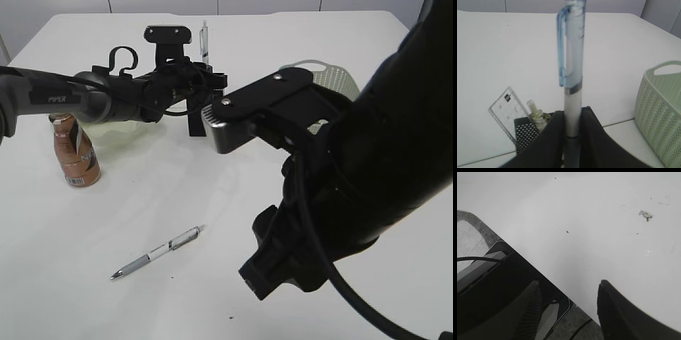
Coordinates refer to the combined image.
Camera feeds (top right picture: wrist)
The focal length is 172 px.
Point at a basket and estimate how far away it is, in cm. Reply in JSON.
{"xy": [663, 105], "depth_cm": 21.8}
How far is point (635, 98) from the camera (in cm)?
35.1
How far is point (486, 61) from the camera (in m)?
0.384
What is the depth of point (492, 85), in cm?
32.5
